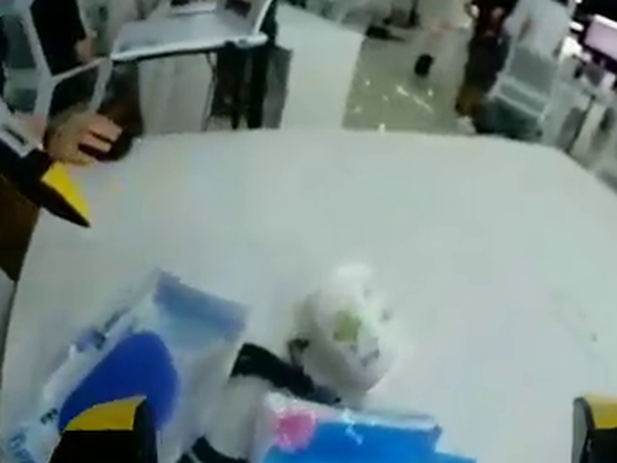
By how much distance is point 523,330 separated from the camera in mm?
319

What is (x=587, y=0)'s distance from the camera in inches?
117.78

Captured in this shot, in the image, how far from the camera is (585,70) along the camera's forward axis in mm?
2340

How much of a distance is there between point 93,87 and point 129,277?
1.381m

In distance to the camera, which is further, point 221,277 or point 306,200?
point 306,200

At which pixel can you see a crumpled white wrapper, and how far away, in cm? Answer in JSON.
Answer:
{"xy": [346, 328], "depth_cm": 23.9}

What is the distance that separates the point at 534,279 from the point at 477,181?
0.234 metres

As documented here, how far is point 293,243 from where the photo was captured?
37.9 centimetres

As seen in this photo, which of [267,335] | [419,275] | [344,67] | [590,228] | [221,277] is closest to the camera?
[267,335]

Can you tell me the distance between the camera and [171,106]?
61.52 inches

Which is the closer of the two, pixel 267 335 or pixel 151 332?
pixel 151 332

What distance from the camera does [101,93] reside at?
1.316 m

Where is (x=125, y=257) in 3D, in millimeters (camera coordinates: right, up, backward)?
(-184, -23, -329)

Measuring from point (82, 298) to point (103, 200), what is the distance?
15.1 centimetres

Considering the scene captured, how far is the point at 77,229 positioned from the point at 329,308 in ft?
0.973

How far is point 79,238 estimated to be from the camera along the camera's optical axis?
0.338 metres

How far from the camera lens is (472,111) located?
10.159 ft

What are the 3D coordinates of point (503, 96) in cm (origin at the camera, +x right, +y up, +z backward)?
(149.0, 108.9, -240.9)
